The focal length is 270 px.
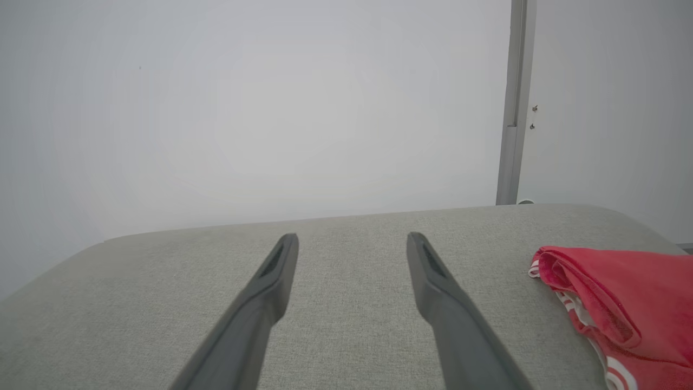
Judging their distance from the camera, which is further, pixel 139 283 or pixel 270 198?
pixel 270 198

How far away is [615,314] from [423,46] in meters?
0.483

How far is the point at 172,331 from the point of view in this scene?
0.295 metres

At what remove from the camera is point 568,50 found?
21.86 inches

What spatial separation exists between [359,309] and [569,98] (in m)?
0.677

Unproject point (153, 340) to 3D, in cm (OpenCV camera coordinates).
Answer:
(-21.0, 16.0, 28.7)

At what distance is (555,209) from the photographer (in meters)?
0.402

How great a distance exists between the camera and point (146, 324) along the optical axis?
310 millimetres

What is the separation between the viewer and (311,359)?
0.236 m

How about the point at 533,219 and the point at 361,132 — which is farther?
the point at 361,132

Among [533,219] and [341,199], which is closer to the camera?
[533,219]

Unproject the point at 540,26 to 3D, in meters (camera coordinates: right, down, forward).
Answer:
(0.409, -0.351, 0.542)

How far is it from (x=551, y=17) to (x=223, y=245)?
78.2 centimetres

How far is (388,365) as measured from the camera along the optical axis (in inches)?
8.68

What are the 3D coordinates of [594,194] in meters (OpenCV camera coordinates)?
(0.641, -0.001, 0.670)

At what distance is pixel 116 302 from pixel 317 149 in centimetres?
42.9

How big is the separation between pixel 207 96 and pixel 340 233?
0.400 m

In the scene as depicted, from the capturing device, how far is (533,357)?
0.206 m

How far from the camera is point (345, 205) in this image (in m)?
0.652

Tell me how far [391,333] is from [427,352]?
35 millimetres

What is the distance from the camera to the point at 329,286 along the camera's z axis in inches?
12.32
